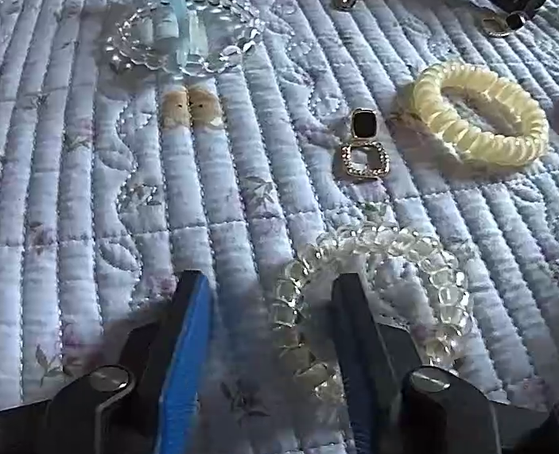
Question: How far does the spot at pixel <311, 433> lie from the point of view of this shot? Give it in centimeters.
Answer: ~11.1 cm

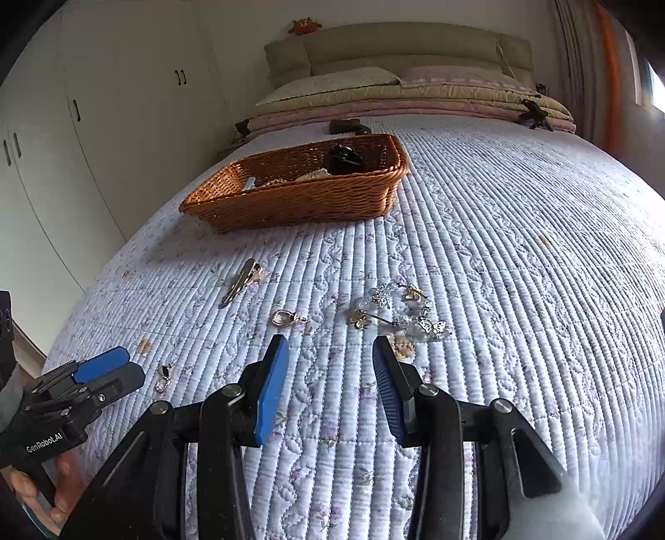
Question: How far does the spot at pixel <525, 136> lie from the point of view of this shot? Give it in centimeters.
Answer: ~58.9 cm

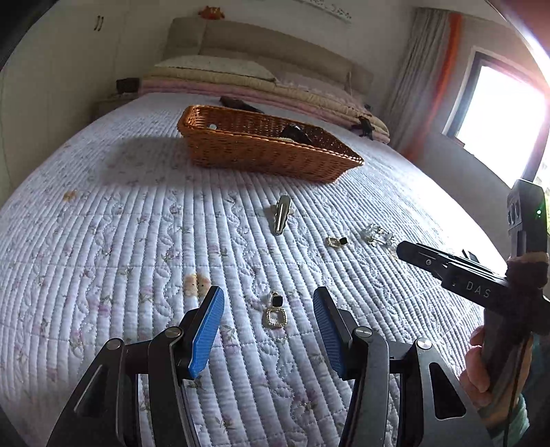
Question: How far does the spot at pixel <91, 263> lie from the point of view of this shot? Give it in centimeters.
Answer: ~12.6 cm

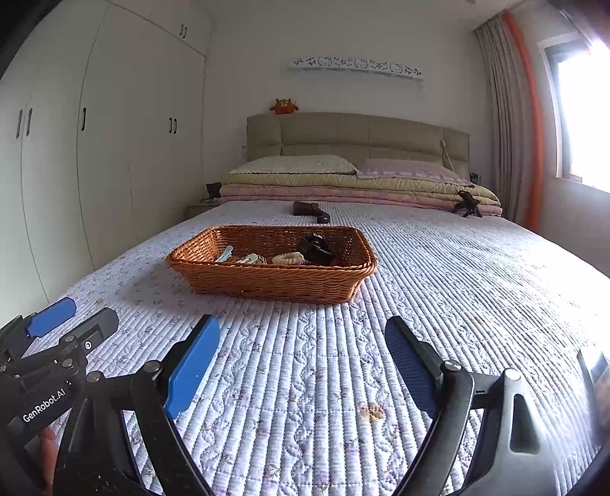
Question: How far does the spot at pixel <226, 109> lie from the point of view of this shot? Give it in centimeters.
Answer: ~173.9 cm

